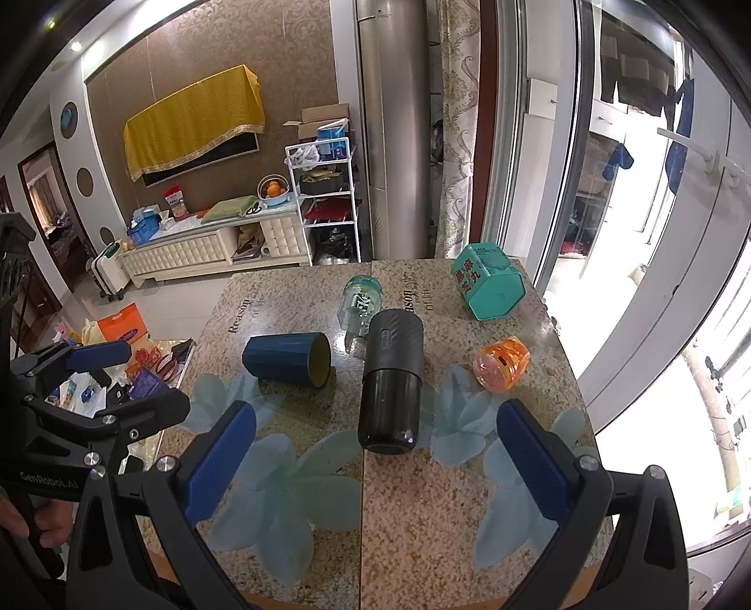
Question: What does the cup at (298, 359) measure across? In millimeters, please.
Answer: roughly 65 mm

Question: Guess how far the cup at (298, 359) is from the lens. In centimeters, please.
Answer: That's 34.7 cm.

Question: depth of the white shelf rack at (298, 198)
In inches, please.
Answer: 55.8 in, roughly.

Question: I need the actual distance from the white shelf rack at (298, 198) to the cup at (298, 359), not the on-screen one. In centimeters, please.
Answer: Close to 131.8 cm.

